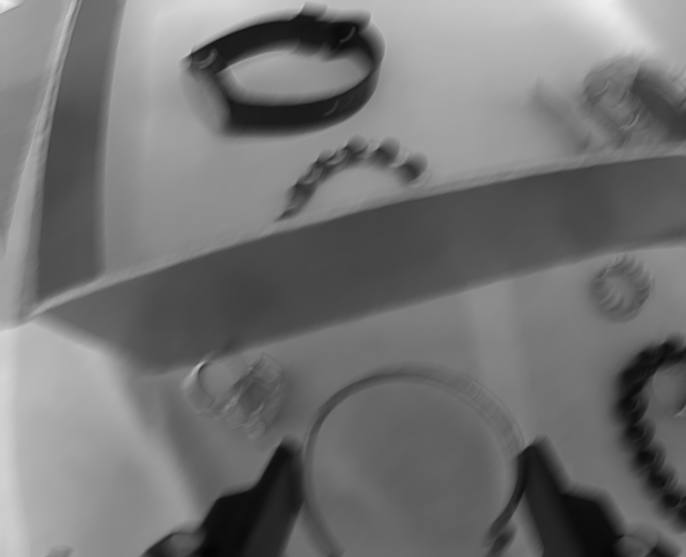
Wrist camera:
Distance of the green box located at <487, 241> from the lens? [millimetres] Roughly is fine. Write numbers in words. one hundred twenty-four millimetres
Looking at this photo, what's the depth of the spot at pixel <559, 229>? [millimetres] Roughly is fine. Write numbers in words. one hundred twenty-seven millimetres
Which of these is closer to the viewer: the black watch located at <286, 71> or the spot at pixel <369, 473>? the spot at pixel <369, 473>
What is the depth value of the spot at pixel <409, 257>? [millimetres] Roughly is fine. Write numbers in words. one hundred twenty-one millimetres
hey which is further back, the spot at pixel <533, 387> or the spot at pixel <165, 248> the spot at pixel <165, 248>
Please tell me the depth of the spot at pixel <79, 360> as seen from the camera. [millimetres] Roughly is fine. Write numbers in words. one hundred sixty millimetres
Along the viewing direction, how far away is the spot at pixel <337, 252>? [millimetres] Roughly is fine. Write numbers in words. one hundred seven millimetres
